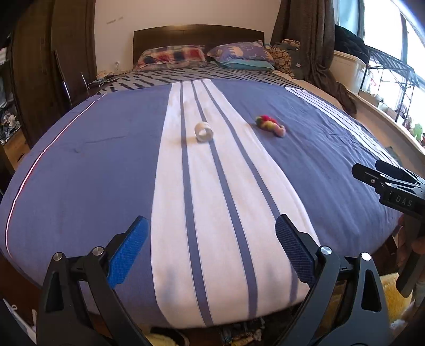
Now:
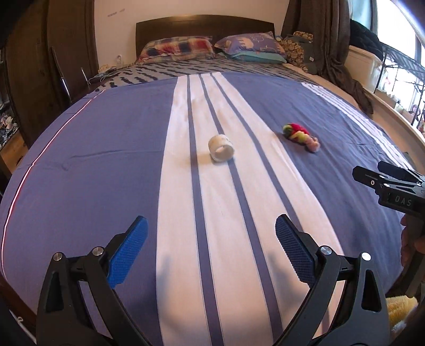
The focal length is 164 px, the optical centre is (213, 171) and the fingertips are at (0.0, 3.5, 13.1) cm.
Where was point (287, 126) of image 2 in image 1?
[258, 117]
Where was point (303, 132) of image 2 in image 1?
[272, 121]
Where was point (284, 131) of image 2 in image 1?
[256, 121]
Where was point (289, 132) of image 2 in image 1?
[260, 122]
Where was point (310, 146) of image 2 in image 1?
[277, 131]
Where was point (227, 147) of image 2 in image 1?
[209, 131]
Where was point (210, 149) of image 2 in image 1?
[196, 134]
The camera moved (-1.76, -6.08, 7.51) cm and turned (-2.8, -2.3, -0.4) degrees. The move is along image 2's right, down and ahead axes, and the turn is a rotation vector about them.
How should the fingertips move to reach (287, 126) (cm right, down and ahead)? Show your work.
In image 1: (258, 117)
Lens distortion: too large to triangulate
Depth by eye ≈ 27.6 cm
Right of the camera ≈ 13.9 cm
Down from the camera ≈ -8.5 cm
From the fingertips = (right, down, depth) - fingertips = (13.9, -8.5, 27.6) - (0.0, 3.5, 13.1) = (13.9, -12.0, 14.5) cm
Would the fingertips close on that exact spot? no
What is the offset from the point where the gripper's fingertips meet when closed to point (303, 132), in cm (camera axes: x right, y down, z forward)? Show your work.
In image 1: (272, 121)
Lens distortion: too large to triangulate
Depth by eye ≈ 26.8 cm
Right of the camera ≈ 17.0 cm
Down from the camera ≈ -7.4 cm
From the fingertips = (right, down, depth) - fingertips = (17.0, -7.4, 26.8) - (0.0, 3.5, 13.1) = (17.0, -10.9, 13.7) cm
Would the fingertips close on that exact spot? no
